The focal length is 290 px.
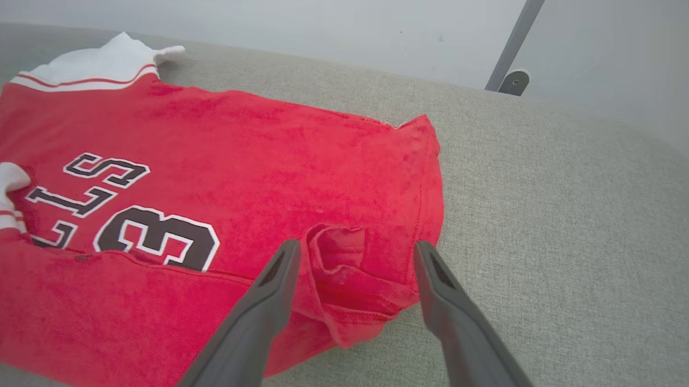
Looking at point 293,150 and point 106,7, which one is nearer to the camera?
point 293,150

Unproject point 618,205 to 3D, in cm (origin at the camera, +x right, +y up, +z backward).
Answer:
(24.0, -1.1, -23.8)

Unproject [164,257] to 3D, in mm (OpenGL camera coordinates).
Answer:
(-119, -43, -191)

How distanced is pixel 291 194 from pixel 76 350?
158 millimetres

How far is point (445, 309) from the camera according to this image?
0.077 m

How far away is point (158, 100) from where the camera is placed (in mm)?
266

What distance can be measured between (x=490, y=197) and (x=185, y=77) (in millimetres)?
319

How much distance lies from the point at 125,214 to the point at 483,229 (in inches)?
10.33

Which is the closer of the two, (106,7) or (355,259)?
(355,259)

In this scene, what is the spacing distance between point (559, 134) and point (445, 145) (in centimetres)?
13.4

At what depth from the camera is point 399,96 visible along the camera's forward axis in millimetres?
306

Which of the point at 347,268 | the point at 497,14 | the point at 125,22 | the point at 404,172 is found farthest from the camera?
the point at 125,22

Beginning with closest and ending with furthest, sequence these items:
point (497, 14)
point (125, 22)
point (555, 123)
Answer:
point (555, 123)
point (497, 14)
point (125, 22)

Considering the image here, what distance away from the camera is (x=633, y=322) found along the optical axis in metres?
0.184

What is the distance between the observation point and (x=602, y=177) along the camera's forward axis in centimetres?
25.6

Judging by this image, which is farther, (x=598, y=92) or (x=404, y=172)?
(x=598, y=92)

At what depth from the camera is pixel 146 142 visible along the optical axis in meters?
0.244

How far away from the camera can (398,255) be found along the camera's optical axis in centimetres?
18.8

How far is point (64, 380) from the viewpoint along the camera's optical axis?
6.21 inches

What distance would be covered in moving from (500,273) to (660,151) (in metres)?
0.276

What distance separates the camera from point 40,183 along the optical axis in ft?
0.720

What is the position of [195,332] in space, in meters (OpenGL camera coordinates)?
(-0.088, -0.082, -0.168)

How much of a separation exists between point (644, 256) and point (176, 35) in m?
0.749
